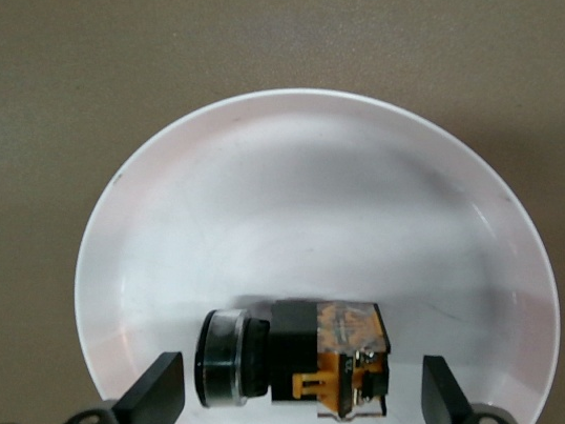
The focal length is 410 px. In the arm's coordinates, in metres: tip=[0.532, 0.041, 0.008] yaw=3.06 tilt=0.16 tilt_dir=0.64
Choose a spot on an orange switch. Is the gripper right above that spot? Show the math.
Orange switch: at (300, 358)
Where the gripper would land: (306, 365)
Error right in the image ≈ 0.003 m
Error up in the image ≈ 0.017 m
Image right, in the arm's axes = (cos(yaw), sin(yaw)) = (cos(3.06), sin(3.06)) = (-0.997, 0.082)
Image up, in the arm's axes = (-sin(yaw), cos(yaw)) = (-0.082, -0.997)
Move = error right × image right + error up × image up = 0.003 × (-0.997, 0.082) + 0.017 × (-0.082, -0.997) = (-0.004, -0.017) m
Goal = tip + move = (0.532, 0.041) + (-0.004, -0.017) = (0.528, 0.024) m
Distance to move = √((-0.004)² + (-0.017)²) = 0.017 m
Lined up (within 0.02 m)? 0.017 < 0.02, so yes
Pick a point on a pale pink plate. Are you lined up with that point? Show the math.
Pale pink plate: at (309, 195)
Where the gripper would land: (306, 365)
Error right in the image ≈ 0.002 m
Error up in the image ≈ 0.067 m
Image right, in the arm's axes = (cos(yaw), sin(yaw)) = (cos(3.06), sin(3.06)) = (-0.997, 0.082)
Image up, in the arm's axes = (-sin(yaw), cos(yaw)) = (-0.082, -0.997)
Move = error right × image right + error up × image up = 0.002 × (-0.997, 0.082) + 0.067 × (-0.082, -0.997) = (-0.007, -0.067) m
Goal = tip + move = (0.532, 0.041) + (-0.007, -0.067) = (0.525, -0.026) m
Distance to move = √((-0.007)² + (-0.067)²) = 0.067 m
Lined up (within 0.02 m)? 0.067 ≥ 0.02, so no
